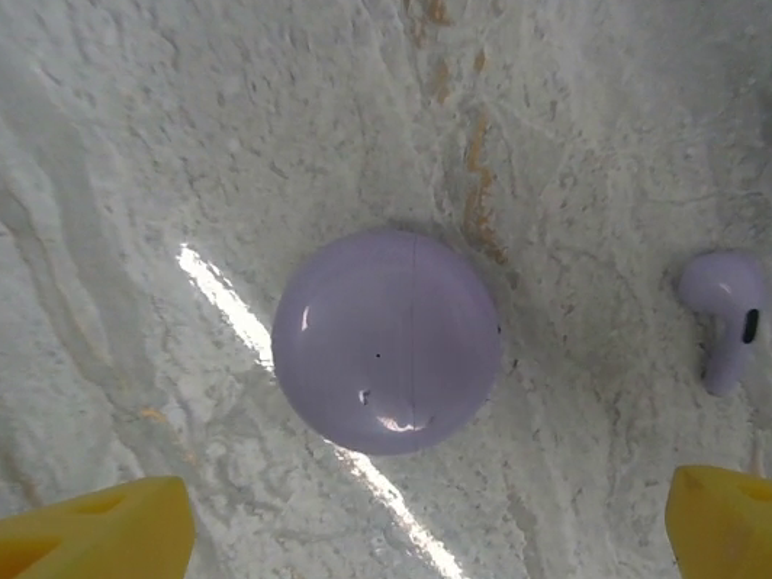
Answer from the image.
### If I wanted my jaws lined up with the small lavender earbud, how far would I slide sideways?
6.4 centimeters right.

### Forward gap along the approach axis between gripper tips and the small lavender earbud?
3.7 centimeters along the approach axis.

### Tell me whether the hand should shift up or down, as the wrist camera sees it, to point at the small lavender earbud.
I'd say up.

